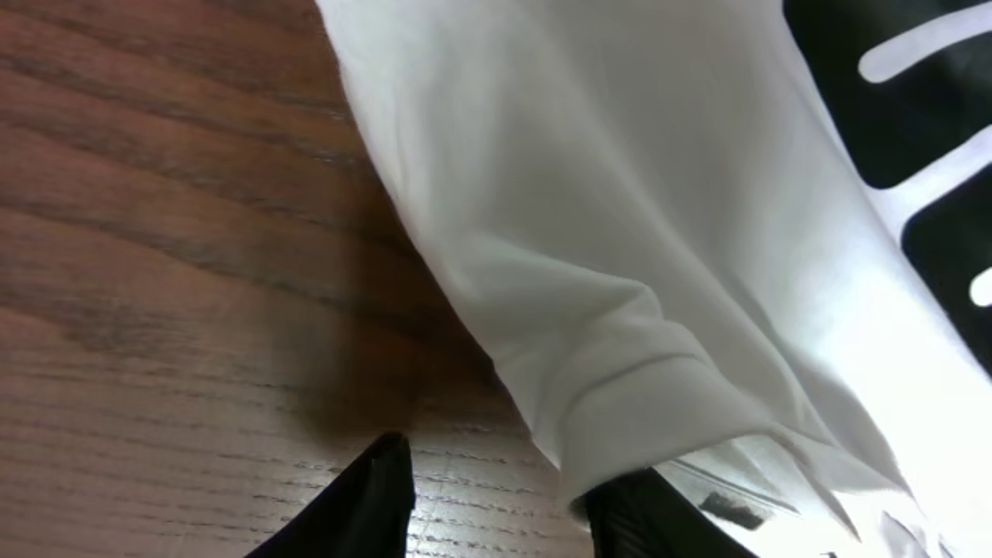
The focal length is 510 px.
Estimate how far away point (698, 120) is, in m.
0.101
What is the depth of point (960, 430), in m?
0.114
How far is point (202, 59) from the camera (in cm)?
9.5
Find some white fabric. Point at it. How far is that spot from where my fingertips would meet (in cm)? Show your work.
Where the fingertips would meet: at (494, 458), depth ≈ 9.5 cm
White fabric: at (693, 303), depth ≈ 10.5 cm
Ahead = object depth - fingertip depth = 10.5 - 9.5 = 1.0 cm
Right of the fingertips ≈ 4.1 cm
Down from the fingertips ≈ -2.9 cm
Straight-line distance = √(ahead² + right² + down²) = √(1.0² + 4.1² + (-2.9)²) = 5.1 cm
